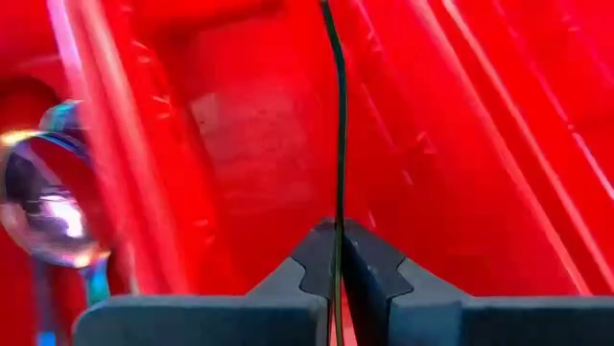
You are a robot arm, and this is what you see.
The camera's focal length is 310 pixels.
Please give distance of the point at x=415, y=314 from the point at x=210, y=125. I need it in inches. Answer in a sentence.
Measured in 3D, the distance from the point at x=415, y=314 to the point at x=210, y=125 is 6.4 inches.
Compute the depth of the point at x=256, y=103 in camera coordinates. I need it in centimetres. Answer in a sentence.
Relative to the camera, the point at x=256, y=103 sits at a depth of 19.0 centimetres.
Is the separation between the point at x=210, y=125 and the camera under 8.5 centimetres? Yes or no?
no
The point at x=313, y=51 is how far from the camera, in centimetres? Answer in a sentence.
The point at x=313, y=51 sits 20.0 centimetres from the camera.
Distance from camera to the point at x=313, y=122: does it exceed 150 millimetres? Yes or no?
yes
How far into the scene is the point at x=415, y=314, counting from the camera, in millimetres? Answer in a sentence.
The point at x=415, y=314 has a depth from the camera of 48 millimetres.
